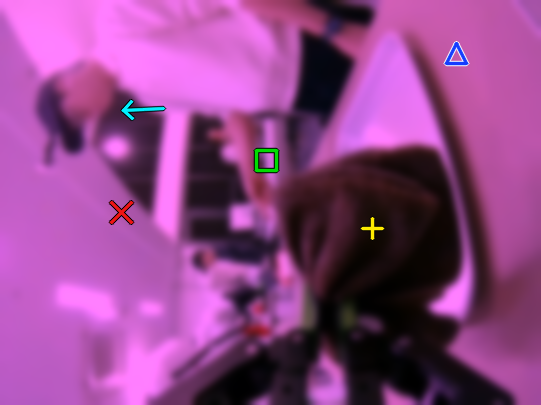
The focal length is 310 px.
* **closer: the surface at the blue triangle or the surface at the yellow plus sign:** surface at the yellow plus sign
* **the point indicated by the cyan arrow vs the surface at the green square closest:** surface at the green square
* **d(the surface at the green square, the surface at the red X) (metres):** 2.17
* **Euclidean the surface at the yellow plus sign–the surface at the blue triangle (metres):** 0.25
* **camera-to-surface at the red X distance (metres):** 3.50
